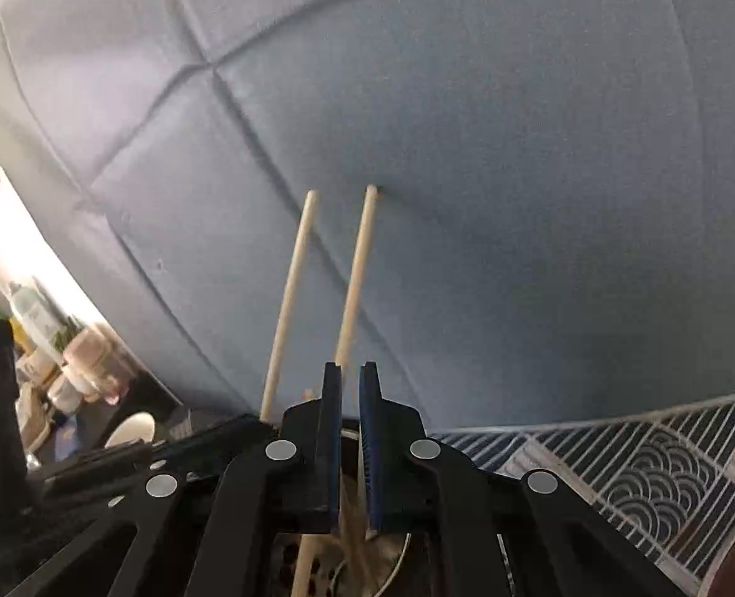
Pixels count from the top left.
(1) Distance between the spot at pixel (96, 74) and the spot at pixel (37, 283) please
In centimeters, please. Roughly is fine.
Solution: 48 centimeters
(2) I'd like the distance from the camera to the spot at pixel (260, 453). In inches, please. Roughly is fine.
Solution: 3 inches
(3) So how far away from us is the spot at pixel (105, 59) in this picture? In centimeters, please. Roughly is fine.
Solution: 16 centimeters
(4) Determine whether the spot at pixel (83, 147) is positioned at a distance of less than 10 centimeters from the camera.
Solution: no
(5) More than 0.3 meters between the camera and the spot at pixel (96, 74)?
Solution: no
